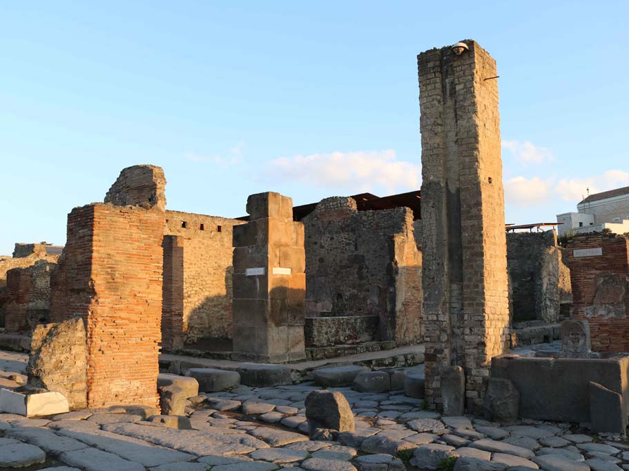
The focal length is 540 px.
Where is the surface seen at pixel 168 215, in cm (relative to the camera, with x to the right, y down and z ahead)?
(-460, -63, 1699)

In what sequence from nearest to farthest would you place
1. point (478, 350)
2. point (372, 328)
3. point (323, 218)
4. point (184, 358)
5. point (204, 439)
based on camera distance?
point (204, 439) < point (478, 350) < point (184, 358) < point (372, 328) < point (323, 218)

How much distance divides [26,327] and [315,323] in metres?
9.37

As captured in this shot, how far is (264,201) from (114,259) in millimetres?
4928

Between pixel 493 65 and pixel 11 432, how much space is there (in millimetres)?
7757

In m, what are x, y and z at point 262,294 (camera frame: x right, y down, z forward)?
(-1.06, 1.20, 10.98)

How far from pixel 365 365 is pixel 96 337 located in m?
6.26

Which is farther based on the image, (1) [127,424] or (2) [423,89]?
(2) [423,89]

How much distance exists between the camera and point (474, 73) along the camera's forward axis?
769 cm

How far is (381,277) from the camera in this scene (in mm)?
15577

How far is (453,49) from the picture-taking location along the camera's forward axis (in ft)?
25.7

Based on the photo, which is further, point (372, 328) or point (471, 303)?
point (372, 328)

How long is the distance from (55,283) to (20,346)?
137 inches

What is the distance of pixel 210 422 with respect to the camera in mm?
6618

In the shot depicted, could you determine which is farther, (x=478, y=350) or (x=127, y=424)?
(x=478, y=350)

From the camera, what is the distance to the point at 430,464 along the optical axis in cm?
502

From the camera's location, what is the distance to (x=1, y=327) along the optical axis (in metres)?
16.7

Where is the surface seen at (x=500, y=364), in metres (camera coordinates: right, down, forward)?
(2.49, 1.73, 7.22)

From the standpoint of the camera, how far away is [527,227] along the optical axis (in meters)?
27.2

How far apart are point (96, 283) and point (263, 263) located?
16.3 feet

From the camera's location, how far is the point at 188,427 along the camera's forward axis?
6095 millimetres

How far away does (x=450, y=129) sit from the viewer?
311 inches

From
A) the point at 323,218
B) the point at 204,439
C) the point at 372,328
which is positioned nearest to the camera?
the point at 204,439
